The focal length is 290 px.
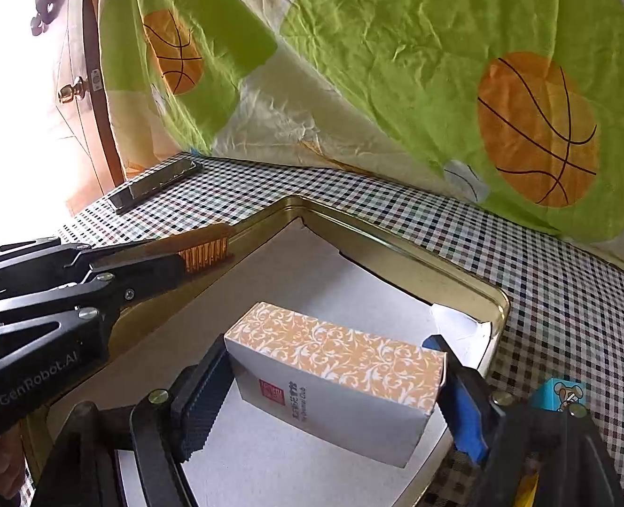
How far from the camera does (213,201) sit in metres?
0.35

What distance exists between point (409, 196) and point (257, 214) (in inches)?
7.95

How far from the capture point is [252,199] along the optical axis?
1.153ft

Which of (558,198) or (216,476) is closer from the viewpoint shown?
(216,476)

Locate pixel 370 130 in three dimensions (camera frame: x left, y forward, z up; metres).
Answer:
(-0.070, 0.326, 0.150)

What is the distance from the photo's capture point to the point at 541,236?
0.912 ft

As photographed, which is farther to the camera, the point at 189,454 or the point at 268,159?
the point at 268,159

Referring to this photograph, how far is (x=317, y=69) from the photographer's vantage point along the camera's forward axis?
11.65 inches

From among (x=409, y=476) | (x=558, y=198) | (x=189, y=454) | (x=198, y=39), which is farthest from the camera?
(x=198, y=39)

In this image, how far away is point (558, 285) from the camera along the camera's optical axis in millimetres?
217

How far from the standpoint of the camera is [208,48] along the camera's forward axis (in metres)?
0.32

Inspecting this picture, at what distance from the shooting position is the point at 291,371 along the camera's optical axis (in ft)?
0.29

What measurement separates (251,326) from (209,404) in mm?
34

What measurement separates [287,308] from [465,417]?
157 millimetres

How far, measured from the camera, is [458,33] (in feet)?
0.62

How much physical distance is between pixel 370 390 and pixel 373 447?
1.17 inches

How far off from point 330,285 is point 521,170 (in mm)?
236

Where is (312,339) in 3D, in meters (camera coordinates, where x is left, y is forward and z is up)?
(0.000, 0.098, -0.030)

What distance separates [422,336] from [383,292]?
1.91 inches

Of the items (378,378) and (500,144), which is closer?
(378,378)

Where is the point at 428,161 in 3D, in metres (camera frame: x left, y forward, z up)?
(-0.137, 0.311, 0.110)

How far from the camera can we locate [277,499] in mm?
110

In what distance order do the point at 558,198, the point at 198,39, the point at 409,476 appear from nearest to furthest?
the point at 409,476, the point at 558,198, the point at 198,39
